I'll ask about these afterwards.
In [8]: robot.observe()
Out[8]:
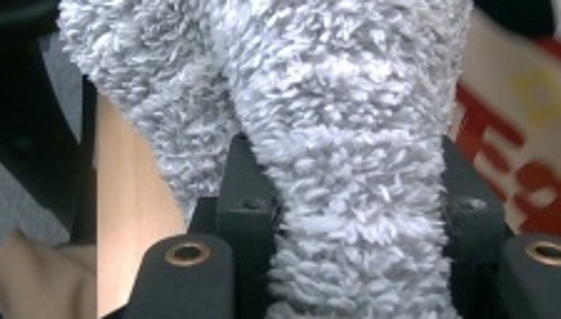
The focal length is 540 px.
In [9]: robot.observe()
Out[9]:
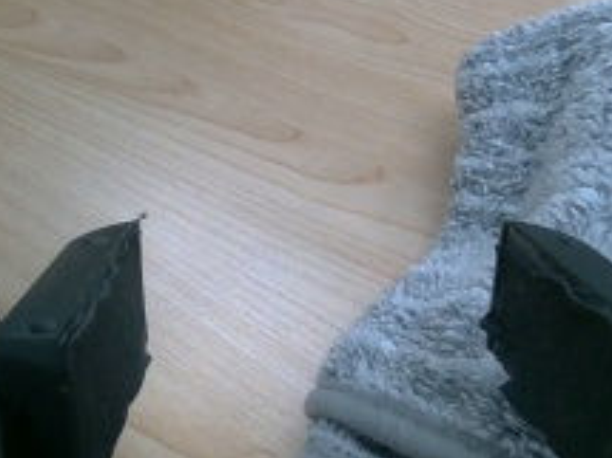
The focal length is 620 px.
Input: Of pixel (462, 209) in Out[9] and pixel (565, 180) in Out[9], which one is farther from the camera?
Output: pixel (462, 209) in Out[9]
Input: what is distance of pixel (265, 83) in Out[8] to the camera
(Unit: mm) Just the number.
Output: 88
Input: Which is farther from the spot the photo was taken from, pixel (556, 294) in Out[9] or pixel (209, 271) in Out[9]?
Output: pixel (209, 271) in Out[9]
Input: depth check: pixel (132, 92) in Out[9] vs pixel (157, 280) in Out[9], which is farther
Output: pixel (132, 92) in Out[9]
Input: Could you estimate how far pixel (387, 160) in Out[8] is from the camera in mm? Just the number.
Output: 83
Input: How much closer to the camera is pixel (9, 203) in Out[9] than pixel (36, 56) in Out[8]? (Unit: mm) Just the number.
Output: 154
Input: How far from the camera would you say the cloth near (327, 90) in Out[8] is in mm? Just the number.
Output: 85
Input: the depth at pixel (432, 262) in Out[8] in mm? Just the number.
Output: 79
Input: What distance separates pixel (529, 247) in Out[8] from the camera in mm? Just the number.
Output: 75
